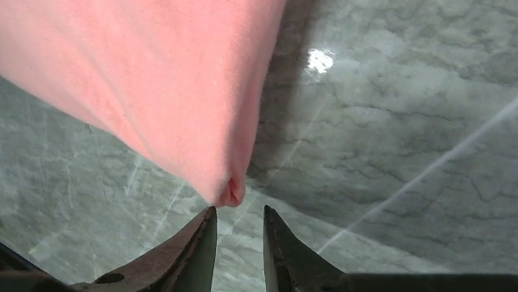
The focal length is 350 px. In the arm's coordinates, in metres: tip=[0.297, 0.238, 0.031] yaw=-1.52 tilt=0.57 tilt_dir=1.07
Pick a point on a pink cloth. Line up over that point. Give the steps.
Pink cloth: pixel (151, 51)
Going straight down, the gripper lands at: (258, 193)
Error right in the picture ≈ -0.033 m
Error up in the picture ≈ 0.066 m
Picture right, in the arm's axes = (cos(yaw), sin(yaw)) = (cos(-1.52), sin(-1.52)) = (0.051, -0.999)
Picture up, in the arm's axes = (-sin(yaw), cos(yaw)) = (0.999, 0.051)
Move = error right · picture right + error up · picture up = -0.033 · (0.051, -0.999) + 0.066 · (0.999, 0.051) = (0.064, 0.036) m
Goal = tip + move = (0.297, 0.238) + (0.064, 0.036) = (0.361, 0.274) m
Distance to move = √(0.064² + 0.036²) = 0.073 m
Lined up before moving (within 0.02 m)? 0.073 ≥ 0.02, so no
